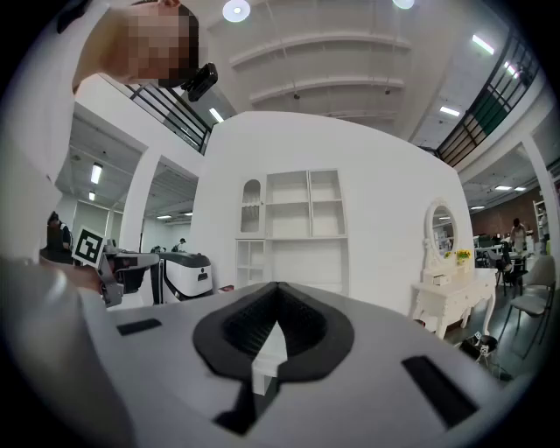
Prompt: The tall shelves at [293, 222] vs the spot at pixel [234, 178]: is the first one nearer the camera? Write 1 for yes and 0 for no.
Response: 1

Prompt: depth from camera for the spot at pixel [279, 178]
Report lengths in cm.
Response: 134.1 centimetres

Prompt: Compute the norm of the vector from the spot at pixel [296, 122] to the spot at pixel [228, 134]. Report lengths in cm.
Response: 124.2 centimetres

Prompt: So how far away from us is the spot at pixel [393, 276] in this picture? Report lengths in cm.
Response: 99.1 centimetres

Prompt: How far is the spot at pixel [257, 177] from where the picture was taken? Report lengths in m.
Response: 1.282 metres

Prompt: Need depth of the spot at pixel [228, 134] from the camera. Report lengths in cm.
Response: 208.4 centimetres

